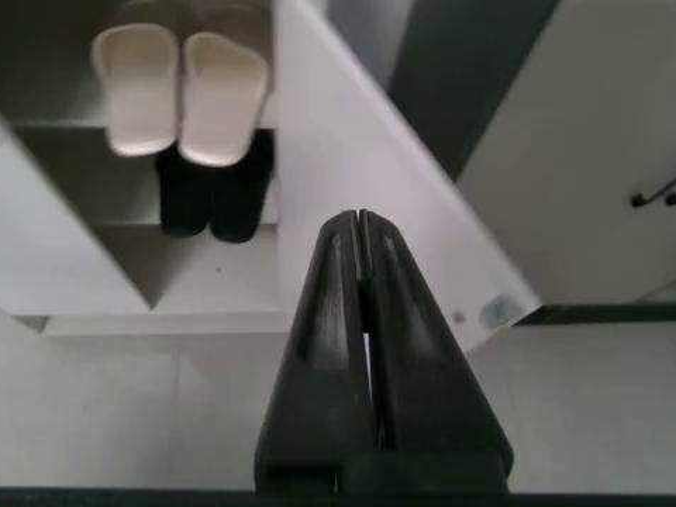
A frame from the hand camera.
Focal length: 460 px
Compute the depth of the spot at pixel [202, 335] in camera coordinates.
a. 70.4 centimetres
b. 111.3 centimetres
b.
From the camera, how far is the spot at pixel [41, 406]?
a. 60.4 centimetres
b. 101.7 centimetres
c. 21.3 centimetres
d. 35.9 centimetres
b.
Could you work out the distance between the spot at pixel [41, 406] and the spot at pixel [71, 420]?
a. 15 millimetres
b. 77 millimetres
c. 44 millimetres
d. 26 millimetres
b.
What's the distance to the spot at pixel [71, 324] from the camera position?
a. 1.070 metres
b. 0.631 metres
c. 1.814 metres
a.
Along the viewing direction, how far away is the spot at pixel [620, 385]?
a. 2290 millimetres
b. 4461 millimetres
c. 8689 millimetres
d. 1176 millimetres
d.
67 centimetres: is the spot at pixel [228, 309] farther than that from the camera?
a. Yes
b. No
a.
